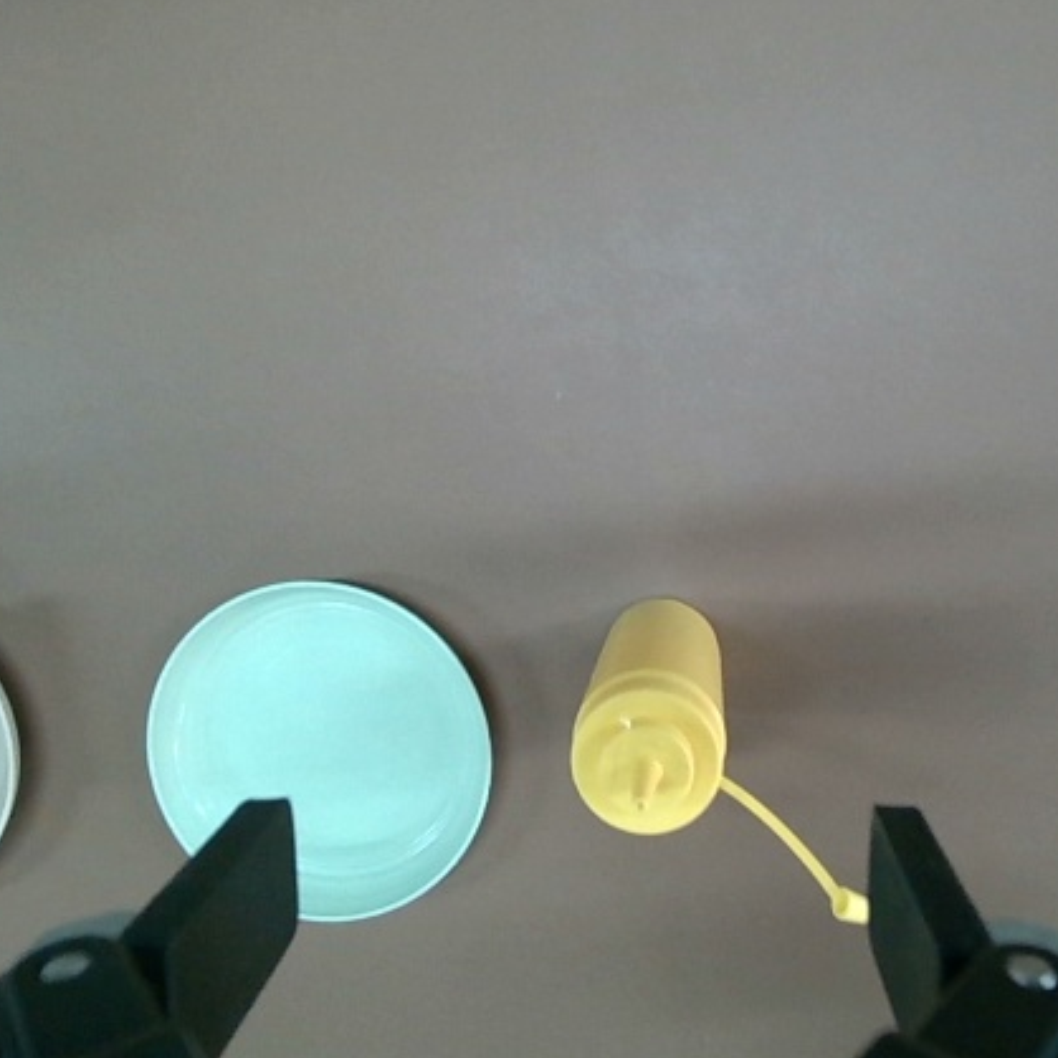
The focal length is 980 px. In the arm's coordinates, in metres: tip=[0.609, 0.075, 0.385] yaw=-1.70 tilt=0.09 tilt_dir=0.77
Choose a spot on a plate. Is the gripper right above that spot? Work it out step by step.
Plate: at (315, 692)
Going straight down, the gripper lands at: (679, 538)
Offset right in the picture ≈ -0.211 m
Offset up in the picture ≈ -0.087 m
Picture right, in the arm's axes = (cos(yaw), sin(yaw)) = (cos(-1.70), sin(-1.70)) = (-0.129, -0.992)
Picture up, in the arm's axes = (-sin(yaw), cos(yaw)) = (0.992, -0.129)
Move = offset right · picture right + offset up · picture up = -0.211 · (-0.129, -0.992) + (-0.087) · (0.992, -0.129) = (-0.059, 0.221) m
New position = tip + move = (0.609, 0.075) + (-0.059, 0.221) = (0.550, 0.296) m
Length of the move = √((-0.059)² + 0.221²) = 0.229 m
Lined up (within 0.02 m)? 0.229 ≥ 0.02, so no
